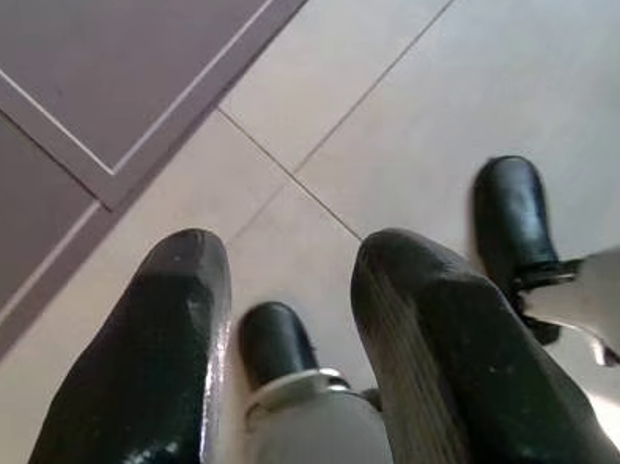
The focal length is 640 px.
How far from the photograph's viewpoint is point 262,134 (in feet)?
2.069

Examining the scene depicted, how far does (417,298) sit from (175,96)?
0.570m

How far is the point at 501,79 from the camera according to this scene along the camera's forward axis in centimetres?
65.8

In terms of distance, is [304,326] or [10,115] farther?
[304,326]

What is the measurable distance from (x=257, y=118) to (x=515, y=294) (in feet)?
0.971

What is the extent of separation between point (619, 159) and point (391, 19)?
0.898 ft

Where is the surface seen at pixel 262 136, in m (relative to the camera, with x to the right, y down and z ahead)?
(-0.048, -0.095, 0.631)

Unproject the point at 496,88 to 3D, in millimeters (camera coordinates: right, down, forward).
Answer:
(186, -144, 658)

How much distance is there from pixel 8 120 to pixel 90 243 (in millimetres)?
141

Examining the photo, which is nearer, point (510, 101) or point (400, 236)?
point (400, 236)

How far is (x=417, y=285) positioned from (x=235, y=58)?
57.3 centimetres

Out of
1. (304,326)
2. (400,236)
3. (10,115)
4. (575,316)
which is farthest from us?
(304,326)

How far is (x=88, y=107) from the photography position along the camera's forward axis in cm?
59.5

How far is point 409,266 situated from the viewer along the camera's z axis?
8.3 cm

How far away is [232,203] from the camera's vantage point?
0.633 metres

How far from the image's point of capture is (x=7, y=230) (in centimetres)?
59.6

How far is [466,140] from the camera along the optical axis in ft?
2.161

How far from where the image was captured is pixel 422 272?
0.079 meters

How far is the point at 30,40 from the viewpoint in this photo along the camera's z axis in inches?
22.83

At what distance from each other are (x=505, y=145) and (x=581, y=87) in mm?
97

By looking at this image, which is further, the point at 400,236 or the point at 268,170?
the point at 268,170

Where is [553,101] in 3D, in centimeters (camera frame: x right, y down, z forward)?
(24.4, -13.2, 66.7)

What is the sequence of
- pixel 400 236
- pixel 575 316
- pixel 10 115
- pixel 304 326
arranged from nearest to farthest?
pixel 400 236 < pixel 575 316 < pixel 10 115 < pixel 304 326
